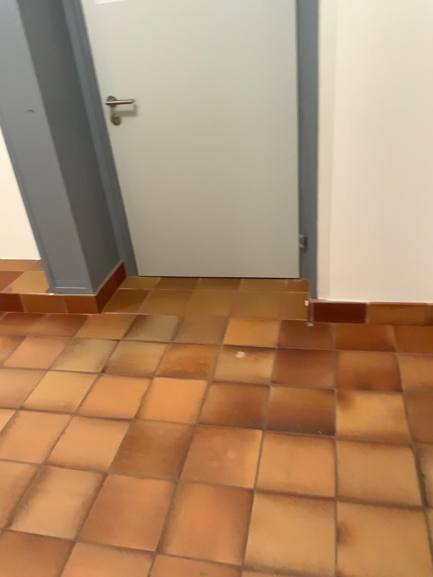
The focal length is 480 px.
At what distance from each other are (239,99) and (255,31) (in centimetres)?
29

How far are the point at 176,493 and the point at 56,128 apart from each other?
1.62 meters

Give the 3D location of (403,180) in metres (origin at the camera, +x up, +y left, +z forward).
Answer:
(0.41, -0.75, 1.92)

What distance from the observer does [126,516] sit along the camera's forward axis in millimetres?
1506

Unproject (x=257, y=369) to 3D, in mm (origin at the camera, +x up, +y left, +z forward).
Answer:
(-375, -178, 2059)

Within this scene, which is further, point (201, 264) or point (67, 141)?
point (201, 264)

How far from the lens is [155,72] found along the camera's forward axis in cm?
228

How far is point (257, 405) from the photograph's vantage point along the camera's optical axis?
73.6 inches

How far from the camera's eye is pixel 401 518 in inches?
55.4

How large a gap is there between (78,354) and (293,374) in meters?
1.00

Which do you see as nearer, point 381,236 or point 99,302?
point 381,236

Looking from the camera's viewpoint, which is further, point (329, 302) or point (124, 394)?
point (329, 302)

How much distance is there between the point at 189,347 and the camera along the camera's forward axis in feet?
7.36

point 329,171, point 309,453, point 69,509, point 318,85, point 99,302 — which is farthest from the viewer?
point 99,302

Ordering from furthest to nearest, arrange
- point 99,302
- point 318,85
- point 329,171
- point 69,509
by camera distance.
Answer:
point 99,302 > point 329,171 > point 318,85 > point 69,509

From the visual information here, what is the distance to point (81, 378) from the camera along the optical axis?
2109mm

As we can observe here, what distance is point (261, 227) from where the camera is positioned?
2582 millimetres

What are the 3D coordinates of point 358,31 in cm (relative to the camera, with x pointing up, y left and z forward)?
(88, -50, 170)

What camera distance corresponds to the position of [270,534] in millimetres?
1406

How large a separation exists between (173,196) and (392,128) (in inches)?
46.8

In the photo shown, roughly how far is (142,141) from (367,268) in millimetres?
1292

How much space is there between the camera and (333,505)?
57.6 inches

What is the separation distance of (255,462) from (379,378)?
64cm
